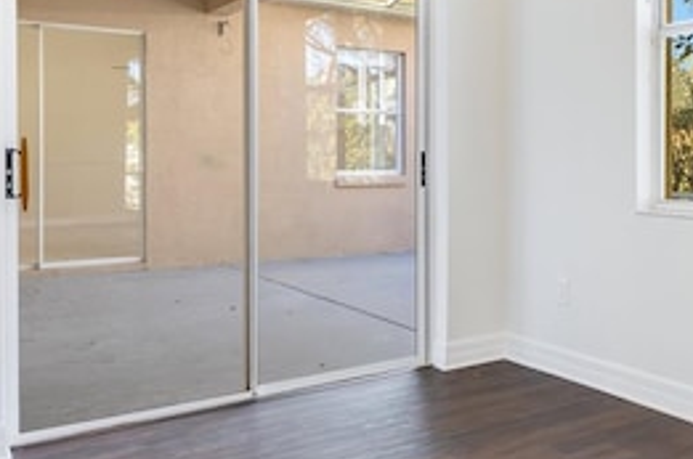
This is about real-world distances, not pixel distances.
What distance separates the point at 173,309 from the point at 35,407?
111cm

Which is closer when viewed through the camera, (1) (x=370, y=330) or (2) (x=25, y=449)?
(2) (x=25, y=449)

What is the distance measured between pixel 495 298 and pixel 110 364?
1937 millimetres

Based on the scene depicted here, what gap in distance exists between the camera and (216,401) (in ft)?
12.2

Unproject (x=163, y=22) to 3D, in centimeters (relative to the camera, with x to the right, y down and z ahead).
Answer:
(-86, -103, 406)

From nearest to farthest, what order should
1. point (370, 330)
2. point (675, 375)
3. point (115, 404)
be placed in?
1. point (675, 375)
2. point (115, 404)
3. point (370, 330)

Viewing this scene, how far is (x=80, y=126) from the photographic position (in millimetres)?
4082

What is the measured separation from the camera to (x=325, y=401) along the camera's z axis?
143 inches

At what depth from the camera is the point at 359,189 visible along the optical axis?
4.13 meters

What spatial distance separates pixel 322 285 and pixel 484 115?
1285mm

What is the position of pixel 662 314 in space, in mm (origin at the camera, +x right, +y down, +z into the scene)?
(1395, 385, 3178)

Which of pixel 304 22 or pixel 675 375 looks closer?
pixel 675 375

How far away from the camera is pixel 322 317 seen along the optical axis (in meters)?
4.60

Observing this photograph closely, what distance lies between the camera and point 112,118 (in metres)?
4.12

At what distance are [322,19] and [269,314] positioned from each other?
149cm

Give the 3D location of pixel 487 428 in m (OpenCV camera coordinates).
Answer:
(0.59, 0.82, 3.13)

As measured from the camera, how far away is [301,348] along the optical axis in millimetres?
4248

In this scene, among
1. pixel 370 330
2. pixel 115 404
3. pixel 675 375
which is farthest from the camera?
pixel 370 330

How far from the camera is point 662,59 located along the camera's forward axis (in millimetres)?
3227

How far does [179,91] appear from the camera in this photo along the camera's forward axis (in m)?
3.98

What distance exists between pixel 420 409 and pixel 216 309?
58.9 inches

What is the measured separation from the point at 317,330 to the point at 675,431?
85.1 inches
